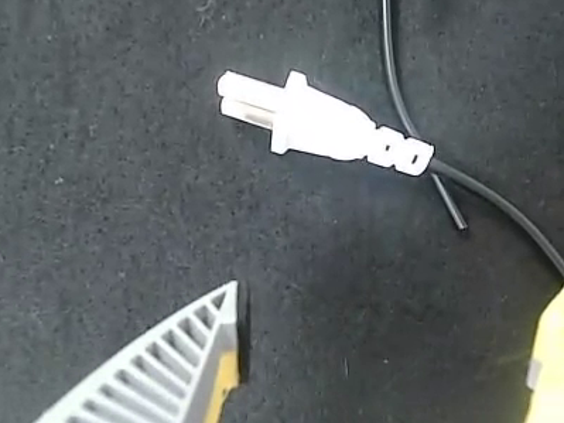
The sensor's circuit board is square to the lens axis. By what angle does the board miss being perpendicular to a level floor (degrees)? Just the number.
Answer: 84
